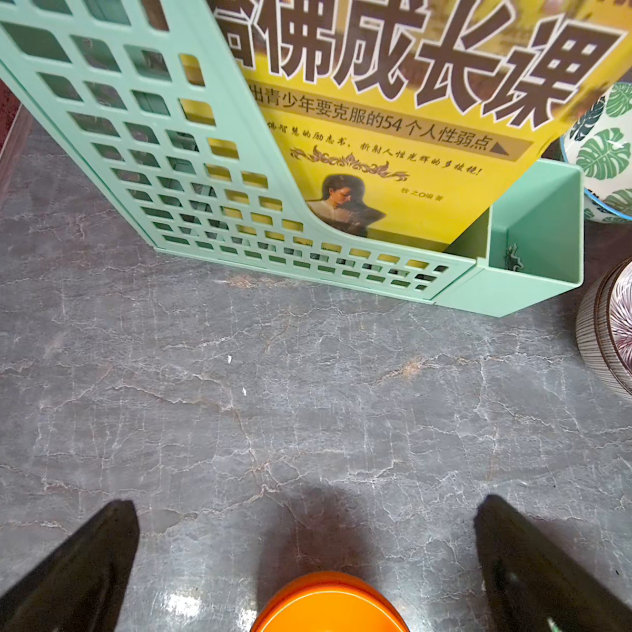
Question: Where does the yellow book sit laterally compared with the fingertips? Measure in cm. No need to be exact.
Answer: right 4

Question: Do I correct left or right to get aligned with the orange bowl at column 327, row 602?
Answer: right

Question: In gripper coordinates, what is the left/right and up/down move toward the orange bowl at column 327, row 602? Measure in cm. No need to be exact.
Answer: right 1 and down 15

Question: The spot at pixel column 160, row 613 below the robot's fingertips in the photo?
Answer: Yes.

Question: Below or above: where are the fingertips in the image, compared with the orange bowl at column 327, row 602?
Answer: Above.

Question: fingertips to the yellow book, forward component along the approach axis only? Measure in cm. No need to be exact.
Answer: 10

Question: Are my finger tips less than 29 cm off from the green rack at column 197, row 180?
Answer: Yes.

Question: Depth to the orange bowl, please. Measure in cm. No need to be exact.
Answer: 21

